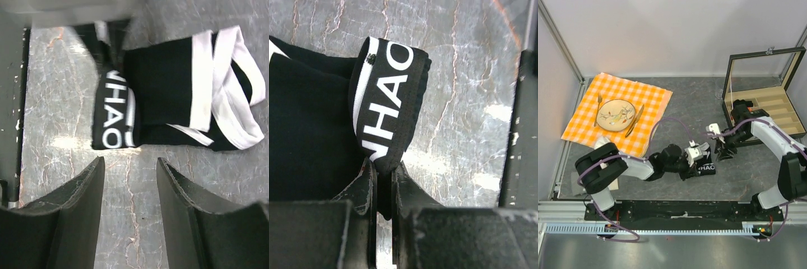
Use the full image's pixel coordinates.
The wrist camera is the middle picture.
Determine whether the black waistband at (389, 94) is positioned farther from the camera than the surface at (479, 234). yep
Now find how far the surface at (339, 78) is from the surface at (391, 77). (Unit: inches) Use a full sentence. The actual distance between the surface at (391, 77) and the surface at (339, 78) is close to 1.4 inches.
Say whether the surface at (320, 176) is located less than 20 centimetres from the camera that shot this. yep
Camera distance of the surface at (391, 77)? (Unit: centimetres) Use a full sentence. From the lens, the surface at (391, 77) is about 12.3 centimetres away.
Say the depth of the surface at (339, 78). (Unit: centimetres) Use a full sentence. The camera is separated from the surface at (339, 78) by 13.5 centimetres.
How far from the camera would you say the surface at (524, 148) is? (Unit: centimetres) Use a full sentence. Seen from the camera, the surface at (524, 148) lies at a depth of 21.2 centimetres.
